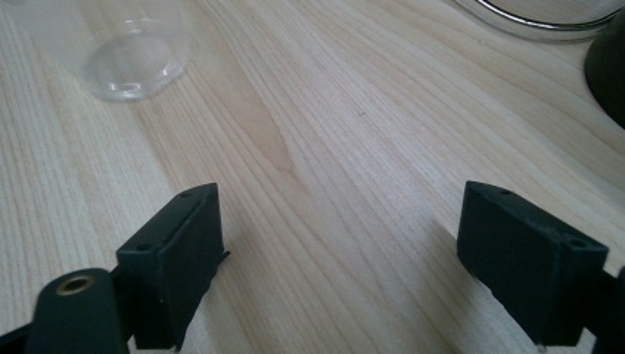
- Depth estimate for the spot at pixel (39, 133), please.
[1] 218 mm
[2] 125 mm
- [2]
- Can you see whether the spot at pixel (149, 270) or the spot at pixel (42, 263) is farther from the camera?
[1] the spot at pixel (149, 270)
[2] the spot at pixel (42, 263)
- [2]
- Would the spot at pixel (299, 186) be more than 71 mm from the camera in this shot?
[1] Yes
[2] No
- [1]
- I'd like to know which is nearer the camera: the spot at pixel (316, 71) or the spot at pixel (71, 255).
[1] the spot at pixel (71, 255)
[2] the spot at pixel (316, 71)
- [1]
